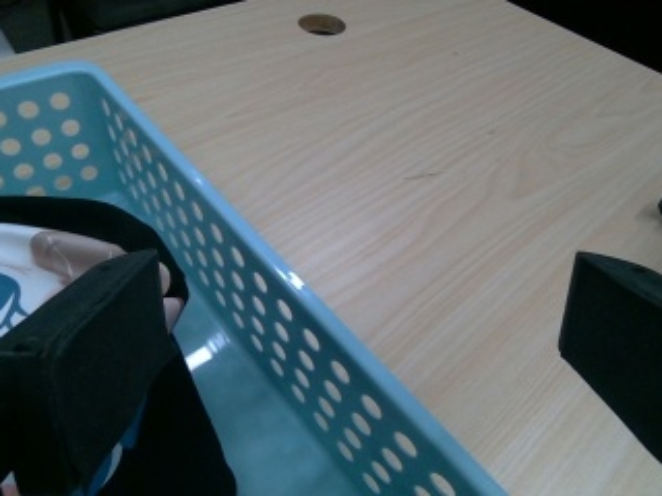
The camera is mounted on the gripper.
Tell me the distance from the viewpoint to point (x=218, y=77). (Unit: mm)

Maybe 386 mm.

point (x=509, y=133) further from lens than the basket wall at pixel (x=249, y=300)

Yes

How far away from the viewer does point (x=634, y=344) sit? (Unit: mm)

Point (x=634, y=344) sits about 77 mm away.

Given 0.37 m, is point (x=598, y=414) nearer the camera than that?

Yes

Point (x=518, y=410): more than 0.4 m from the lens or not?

No

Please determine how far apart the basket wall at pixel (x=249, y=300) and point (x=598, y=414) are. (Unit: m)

About 0.184 m.

